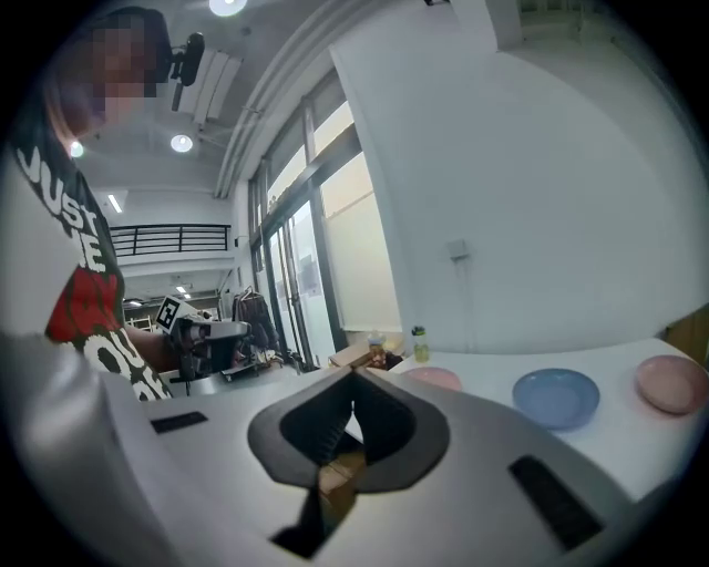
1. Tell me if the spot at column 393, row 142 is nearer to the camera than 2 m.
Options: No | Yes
Yes
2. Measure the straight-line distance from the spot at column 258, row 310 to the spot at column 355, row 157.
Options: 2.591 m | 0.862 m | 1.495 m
2.591 m
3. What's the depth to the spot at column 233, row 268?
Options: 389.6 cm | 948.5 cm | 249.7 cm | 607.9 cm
389.6 cm
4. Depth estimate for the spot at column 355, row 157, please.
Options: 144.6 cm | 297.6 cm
144.6 cm
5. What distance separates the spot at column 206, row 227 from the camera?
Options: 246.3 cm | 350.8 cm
350.8 cm
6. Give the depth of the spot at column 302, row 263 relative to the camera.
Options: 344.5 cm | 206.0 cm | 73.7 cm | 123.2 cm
206.0 cm
